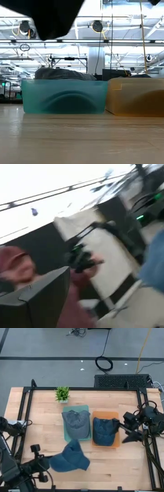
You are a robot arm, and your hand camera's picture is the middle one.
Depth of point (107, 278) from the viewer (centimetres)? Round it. About 238 centimetres.
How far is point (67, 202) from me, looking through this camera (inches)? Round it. About 135 inches.
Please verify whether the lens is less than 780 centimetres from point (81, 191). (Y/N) Y.
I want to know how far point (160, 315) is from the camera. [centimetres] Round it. About 158 centimetres.
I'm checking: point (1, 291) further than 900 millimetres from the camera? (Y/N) Y.
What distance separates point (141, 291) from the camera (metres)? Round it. About 2.39 metres.
